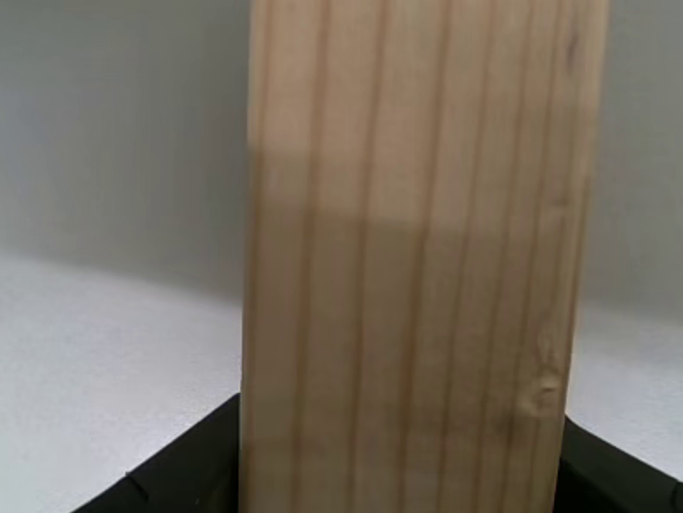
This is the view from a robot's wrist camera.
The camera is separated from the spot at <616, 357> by 14 cm.
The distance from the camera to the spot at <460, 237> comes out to 7 cm.
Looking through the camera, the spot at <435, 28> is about 7 cm away.
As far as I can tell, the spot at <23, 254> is 15 cm from the camera.
